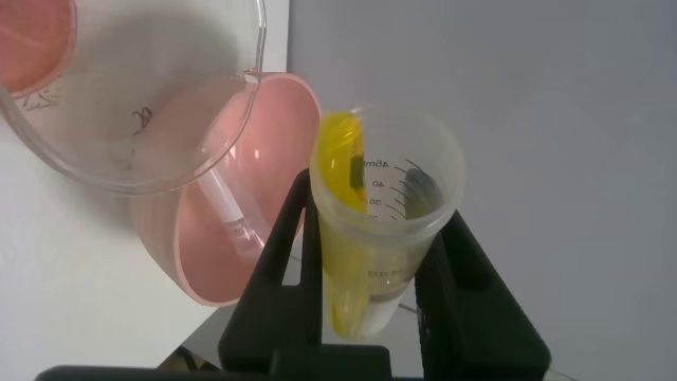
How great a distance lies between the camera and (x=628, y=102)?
0.740 feet

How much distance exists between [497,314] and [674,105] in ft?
0.81

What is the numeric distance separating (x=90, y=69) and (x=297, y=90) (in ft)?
0.37

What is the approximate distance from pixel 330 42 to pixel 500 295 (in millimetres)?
271

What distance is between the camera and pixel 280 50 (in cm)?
30.6

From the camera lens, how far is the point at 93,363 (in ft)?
0.75

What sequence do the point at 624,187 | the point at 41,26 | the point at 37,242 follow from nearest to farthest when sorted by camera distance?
the point at 41,26
the point at 37,242
the point at 624,187

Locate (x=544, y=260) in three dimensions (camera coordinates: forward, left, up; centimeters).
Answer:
(29.5, -18.0, -5.8)

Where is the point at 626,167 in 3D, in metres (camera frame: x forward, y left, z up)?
(0.241, -0.207, 0.019)

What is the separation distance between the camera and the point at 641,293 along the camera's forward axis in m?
0.27

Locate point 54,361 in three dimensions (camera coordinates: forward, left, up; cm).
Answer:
(20.1, 16.6, -9.9)

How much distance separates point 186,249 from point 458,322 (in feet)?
0.67

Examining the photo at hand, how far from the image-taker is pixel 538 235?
0.29 m

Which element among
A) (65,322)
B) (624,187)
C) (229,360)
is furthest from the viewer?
(624,187)

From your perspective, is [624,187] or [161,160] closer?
[161,160]

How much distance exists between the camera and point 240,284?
0.23m

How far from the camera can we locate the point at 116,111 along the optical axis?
187 mm

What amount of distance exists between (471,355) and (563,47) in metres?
0.24

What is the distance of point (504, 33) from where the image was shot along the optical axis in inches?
9.42

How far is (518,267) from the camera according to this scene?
308mm

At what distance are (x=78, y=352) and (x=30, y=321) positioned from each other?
0.05m

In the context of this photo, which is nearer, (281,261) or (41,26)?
(281,261)

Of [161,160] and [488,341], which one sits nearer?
[488,341]
